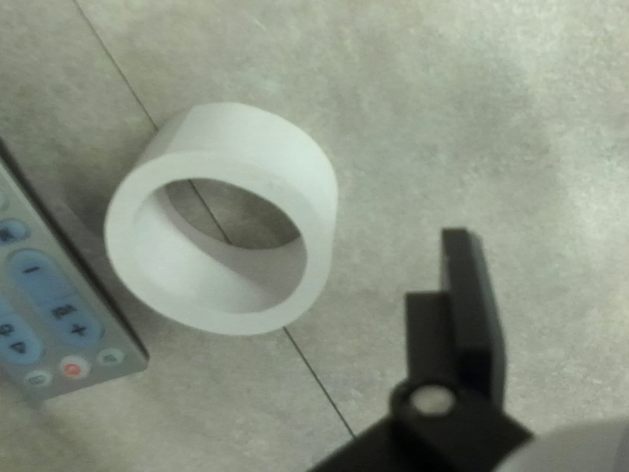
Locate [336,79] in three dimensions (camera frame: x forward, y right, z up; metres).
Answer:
(0.243, 0.007, 0.049)

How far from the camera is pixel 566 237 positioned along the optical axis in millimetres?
263

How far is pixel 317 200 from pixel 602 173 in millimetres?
99

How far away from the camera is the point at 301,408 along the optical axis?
31.1cm

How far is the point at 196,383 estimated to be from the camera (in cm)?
30.8

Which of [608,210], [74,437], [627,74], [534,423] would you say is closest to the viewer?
[627,74]

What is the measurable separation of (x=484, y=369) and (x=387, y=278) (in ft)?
0.54

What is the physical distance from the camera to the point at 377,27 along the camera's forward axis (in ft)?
0.77

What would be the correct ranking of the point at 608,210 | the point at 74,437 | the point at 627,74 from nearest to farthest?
the point at 627,74
the point at 608,210
the point at 74,437

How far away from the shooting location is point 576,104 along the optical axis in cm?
24.0

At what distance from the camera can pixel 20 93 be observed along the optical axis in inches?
10.03

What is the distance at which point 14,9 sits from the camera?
0.24 meters

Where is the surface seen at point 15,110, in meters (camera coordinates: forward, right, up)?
(0.258, -0.094, 0.040)

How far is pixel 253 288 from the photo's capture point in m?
0.25

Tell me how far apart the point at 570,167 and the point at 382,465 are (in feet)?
0.57

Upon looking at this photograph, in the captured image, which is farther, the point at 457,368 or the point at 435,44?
the point at 435,44

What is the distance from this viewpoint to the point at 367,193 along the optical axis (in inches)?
10.30

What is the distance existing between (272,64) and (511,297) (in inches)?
4.72

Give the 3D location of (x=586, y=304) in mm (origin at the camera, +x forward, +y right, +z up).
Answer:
(276, 102, -26)

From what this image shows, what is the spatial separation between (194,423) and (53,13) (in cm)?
16.5

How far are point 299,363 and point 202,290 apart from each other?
0.222ft

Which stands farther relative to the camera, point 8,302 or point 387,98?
point 8,302

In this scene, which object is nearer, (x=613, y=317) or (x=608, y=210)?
(x=608, y=210)
